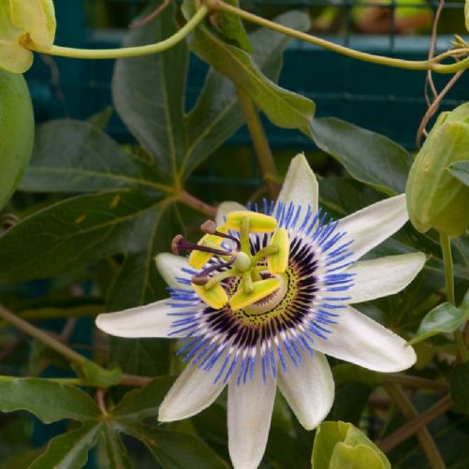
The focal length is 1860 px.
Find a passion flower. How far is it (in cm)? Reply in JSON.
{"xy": [275, 315], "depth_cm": 49.0}
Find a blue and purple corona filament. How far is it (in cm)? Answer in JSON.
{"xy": [275, 311], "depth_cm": 49.1}
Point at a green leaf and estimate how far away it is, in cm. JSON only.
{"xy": [73, 234], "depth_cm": 55.8}
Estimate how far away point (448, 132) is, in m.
0.439
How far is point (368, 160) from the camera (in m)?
0.507
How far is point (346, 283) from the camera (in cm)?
47.6
